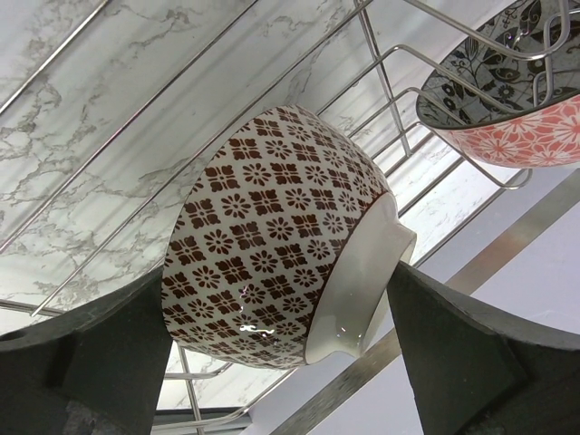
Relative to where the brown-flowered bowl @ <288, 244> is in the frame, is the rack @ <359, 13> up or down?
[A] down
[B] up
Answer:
B
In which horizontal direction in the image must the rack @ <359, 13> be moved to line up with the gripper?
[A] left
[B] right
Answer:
A
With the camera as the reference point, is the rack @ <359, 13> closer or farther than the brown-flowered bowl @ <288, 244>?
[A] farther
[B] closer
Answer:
A
